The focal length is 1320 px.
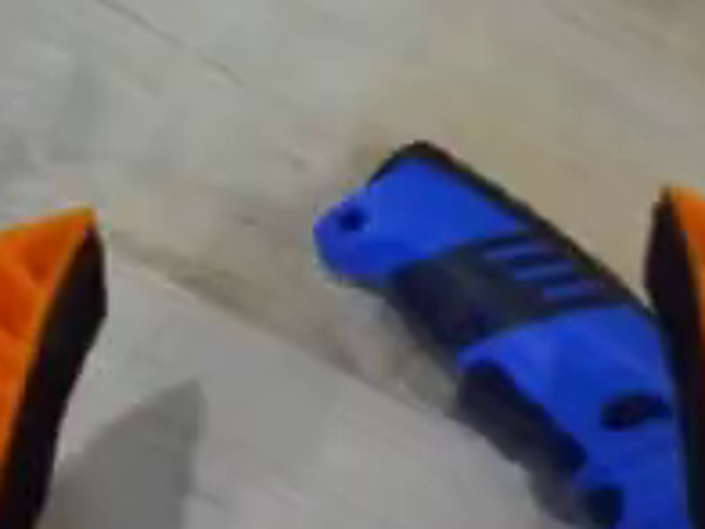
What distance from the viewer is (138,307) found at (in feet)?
1.156

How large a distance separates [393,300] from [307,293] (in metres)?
0.026

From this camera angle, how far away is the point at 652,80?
39.7cm

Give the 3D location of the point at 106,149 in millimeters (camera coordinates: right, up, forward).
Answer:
(-69, 32, 363)

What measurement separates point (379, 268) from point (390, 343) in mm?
30

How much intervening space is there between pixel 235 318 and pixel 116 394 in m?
0.037

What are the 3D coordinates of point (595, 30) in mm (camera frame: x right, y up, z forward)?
(74, 72, 399)

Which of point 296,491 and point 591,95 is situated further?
point 591,95

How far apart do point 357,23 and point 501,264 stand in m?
0.096

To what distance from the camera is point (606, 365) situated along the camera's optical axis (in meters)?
0.327

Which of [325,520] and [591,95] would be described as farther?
[591,95]

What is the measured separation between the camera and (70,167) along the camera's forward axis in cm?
36.0

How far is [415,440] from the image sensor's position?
1.163 ft

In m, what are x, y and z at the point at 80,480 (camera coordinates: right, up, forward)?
(-0.069, -0.055, 0.338)

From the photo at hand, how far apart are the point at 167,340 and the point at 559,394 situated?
10.3 centimetres

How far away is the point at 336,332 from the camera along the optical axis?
0.359 meters

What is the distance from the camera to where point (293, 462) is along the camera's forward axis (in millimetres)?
348

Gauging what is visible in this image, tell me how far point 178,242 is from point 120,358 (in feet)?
0.115

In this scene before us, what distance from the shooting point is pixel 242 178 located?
367mm

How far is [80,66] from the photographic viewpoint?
369 millimetres
